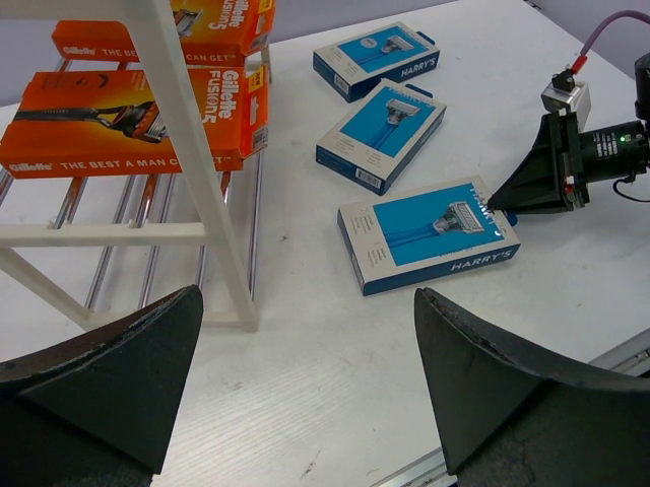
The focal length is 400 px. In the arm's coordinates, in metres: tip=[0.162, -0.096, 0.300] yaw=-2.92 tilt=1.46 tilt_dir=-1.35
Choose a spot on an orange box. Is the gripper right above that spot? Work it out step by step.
Orange box: at (82, 122)
Where the gripper would land: (309, 425)
Gap right in the image ≈ -0.182 m
Gap up in the image ≈ 0.180 m
Image right, in the arm's axes = (cos(yaw), sin(yaw)) = (cos(-2.92), sin(-2.92)) = (-0.976, -0.220)
Image up, in the arm's axes = (-sin(yaw), cos(yaw)) = (0.220, -0.976)
Move = gap right × image right + gap up × image up = -0.182 × (-0.976, -0.220) + 0.180 × (0.220, -0.976) = (0.217, -0.136) m
Target = tip + move = (0.162, -0.096) + (0.217, -0.136) = (0.379, -0.232) m
Distance to move = √(0.217² + (-0.136)²) = 0.256 m
Lined up (within 0.02 m)? 0.256 ≥ 0.02, so no
